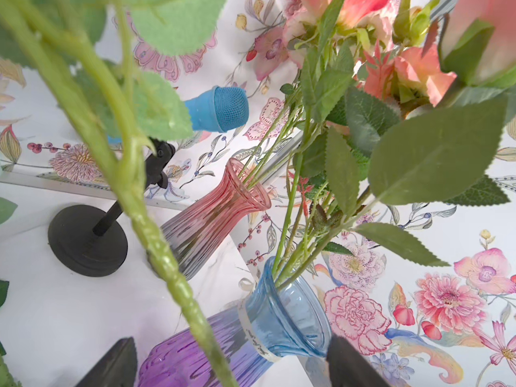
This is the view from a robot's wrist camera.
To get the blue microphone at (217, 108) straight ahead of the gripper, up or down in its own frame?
Up.

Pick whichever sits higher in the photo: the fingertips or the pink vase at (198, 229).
The pink vase at (198, 229).

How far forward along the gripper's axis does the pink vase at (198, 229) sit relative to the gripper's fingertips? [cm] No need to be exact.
31 cm.

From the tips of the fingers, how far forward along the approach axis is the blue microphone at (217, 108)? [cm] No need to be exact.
24 cm.

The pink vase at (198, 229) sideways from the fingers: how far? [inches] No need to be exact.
2 in left.

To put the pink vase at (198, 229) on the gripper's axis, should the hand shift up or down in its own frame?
Down.

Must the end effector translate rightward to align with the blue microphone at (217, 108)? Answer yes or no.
No.

